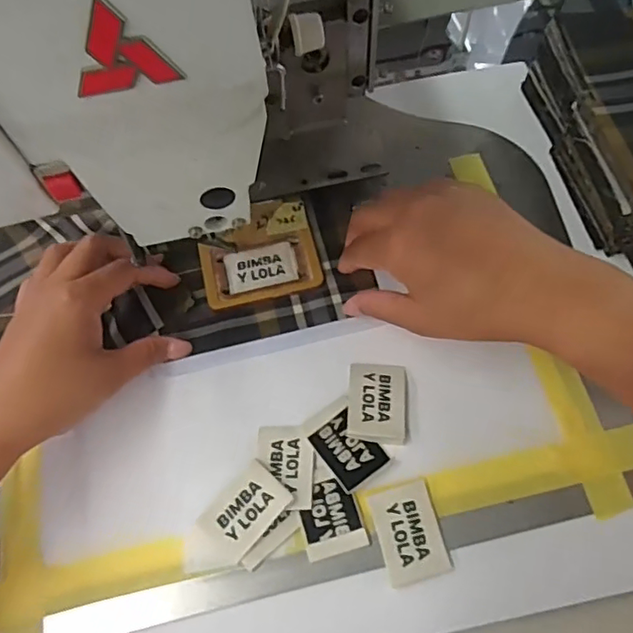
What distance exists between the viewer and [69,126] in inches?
8.41

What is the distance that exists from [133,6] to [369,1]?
21.7 cm

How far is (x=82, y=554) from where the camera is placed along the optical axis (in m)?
0.311

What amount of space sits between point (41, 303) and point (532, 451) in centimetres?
29.9

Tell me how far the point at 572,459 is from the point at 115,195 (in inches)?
11.47

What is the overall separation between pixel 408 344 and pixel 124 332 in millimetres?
189

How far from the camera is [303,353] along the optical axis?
14.00 inches

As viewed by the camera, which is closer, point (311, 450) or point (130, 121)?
point (130, 121)

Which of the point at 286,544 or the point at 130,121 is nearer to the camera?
the point at 130,121

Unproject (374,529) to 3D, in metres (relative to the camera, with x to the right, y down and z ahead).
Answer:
(0.032, 0.119, 0.304)

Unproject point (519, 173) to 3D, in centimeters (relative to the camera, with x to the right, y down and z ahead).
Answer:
(15.5, -11.0, 41.7)

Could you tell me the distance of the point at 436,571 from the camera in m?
0.298

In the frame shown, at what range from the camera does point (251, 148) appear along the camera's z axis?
254 millimetres

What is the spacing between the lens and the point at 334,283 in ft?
1.235

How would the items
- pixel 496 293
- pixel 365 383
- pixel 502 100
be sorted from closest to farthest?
1. pixel 496 293
2. pixel 365 383
3. pixel 502 100

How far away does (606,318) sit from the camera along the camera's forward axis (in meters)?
0.259

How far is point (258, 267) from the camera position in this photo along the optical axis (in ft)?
1.263

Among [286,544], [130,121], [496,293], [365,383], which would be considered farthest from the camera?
[365,383]

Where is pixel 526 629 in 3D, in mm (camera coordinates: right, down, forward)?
(115, 172, 299)

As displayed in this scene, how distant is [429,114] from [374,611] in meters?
0.358

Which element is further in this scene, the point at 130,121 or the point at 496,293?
the point at 496,293

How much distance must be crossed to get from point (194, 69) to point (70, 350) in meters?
0.168

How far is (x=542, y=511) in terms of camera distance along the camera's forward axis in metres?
0.312
